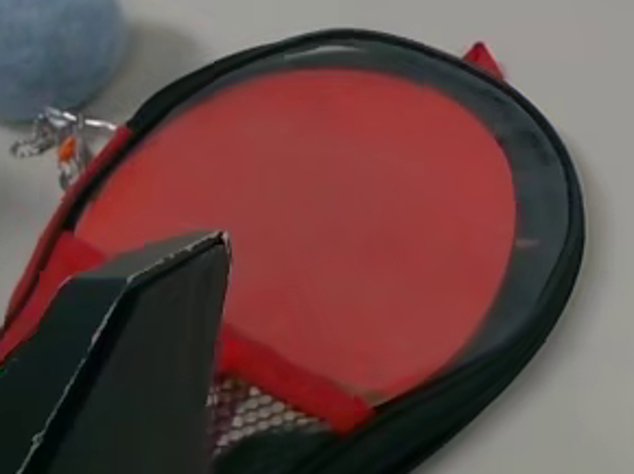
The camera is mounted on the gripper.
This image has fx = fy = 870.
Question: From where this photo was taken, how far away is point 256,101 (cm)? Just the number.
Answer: 33.3

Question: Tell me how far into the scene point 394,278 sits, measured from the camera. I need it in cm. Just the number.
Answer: 27.5

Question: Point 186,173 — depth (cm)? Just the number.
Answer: 31.3

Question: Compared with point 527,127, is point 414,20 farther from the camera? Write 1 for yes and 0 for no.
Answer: 1

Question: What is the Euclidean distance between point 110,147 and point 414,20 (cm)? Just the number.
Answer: 14.0

